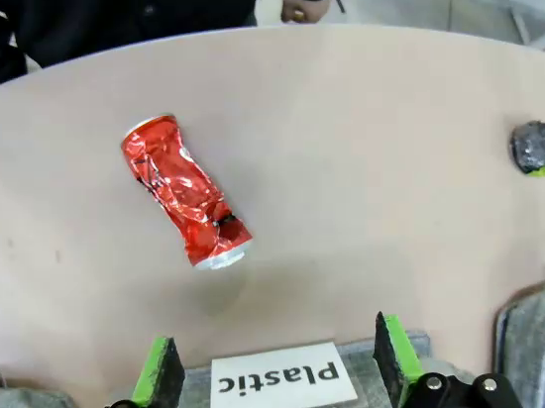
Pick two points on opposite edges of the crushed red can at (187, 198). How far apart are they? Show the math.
Actual size ≈ 12.5 cm
Edges: (139, 125), (231, 264)
Size in pixels = √((231 - 139)² + (264 - 125)²) = 167 px
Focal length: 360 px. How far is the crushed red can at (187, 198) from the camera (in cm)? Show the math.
Depth = focal length · actual size / size in pixels = 360 · 12.5 / 167 = 26.9 cm
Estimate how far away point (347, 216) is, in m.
0.310
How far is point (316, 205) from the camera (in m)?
0.308
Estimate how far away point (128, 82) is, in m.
0.296
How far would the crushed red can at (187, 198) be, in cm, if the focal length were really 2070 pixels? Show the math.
Depth = focal length · actual size / size in pixels = 2070 · 12.5 / 167 = 154.9 cm
